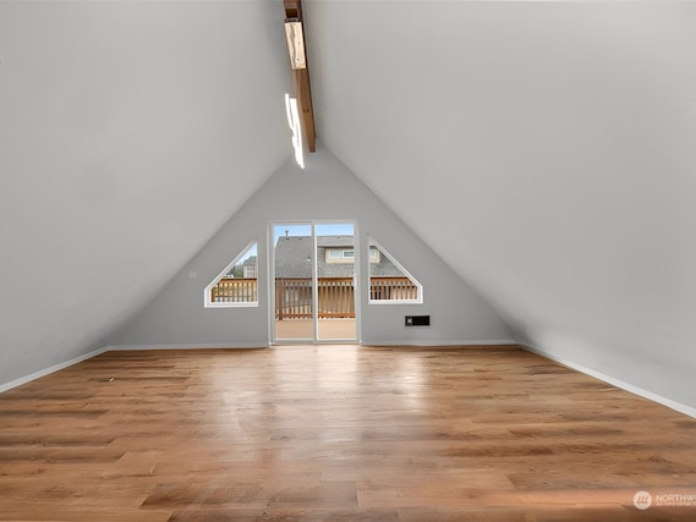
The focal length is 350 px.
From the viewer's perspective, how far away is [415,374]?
3799 mm

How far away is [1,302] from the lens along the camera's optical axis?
2387 millimetres

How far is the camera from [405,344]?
17.3ft

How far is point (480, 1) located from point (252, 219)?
422 cm

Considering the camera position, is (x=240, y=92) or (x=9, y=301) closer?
(x=9, y=301)

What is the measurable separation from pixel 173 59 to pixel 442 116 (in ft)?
6.14

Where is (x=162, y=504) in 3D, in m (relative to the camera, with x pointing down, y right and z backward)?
(1.20, -0.92, -1.68)

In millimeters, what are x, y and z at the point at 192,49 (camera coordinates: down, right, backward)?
(-1450, -1069, -2332)

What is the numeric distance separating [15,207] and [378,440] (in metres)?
2.66

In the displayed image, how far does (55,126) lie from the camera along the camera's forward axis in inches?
71.5

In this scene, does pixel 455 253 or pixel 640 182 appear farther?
pixel 455 253

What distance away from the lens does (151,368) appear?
407 centimetres

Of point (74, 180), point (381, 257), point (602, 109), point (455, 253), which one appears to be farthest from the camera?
point (381, 257)

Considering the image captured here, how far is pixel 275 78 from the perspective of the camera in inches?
137

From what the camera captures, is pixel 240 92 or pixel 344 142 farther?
pixel 344 142

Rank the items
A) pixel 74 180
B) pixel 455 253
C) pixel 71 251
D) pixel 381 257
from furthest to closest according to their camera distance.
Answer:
pixel 381 257
pixel 455 253
pixel 71 251
pixel 74 180

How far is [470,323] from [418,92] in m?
3.74

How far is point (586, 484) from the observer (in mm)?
1896

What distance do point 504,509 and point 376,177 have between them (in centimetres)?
370

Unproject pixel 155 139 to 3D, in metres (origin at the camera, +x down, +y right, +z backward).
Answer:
(-0.93, -1.48, -2.60)

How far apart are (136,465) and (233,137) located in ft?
9.81

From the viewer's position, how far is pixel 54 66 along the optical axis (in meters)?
1.63

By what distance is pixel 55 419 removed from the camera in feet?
8.66
